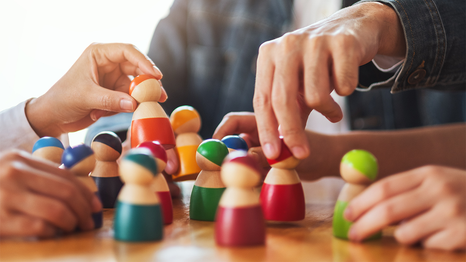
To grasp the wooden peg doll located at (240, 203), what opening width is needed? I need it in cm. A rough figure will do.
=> 4 centimeters.
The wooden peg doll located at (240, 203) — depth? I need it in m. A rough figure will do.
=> 0.44 meters.
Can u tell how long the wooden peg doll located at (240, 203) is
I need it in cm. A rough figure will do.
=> 9 centimeters.
